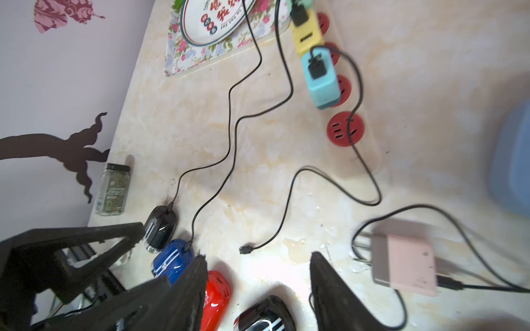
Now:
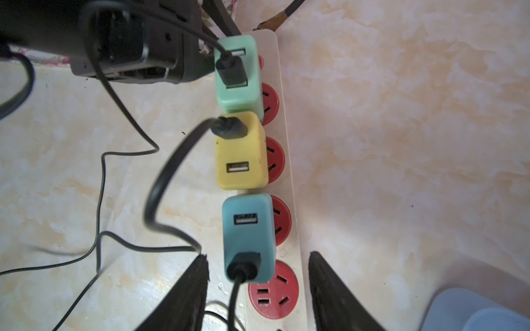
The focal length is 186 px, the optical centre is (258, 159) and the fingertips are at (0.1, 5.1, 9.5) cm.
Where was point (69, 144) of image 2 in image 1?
[207, 106]
